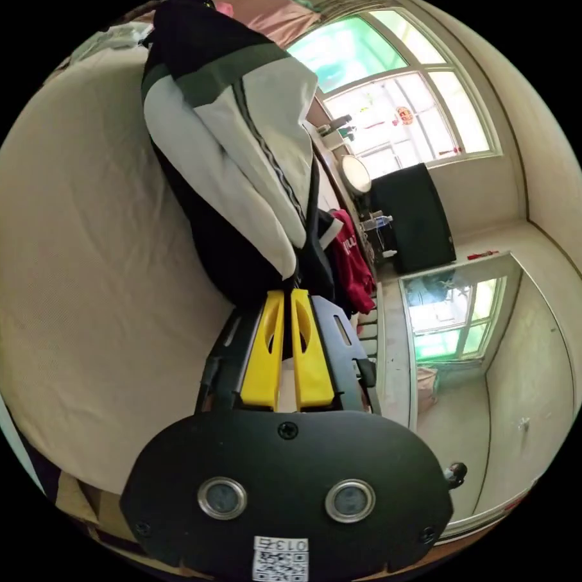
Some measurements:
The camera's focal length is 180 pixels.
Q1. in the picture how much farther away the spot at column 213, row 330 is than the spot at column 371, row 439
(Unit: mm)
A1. Around 157 mm

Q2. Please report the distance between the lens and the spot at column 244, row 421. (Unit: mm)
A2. Around 45 mm

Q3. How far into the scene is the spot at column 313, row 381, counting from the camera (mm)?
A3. Around 65 mm

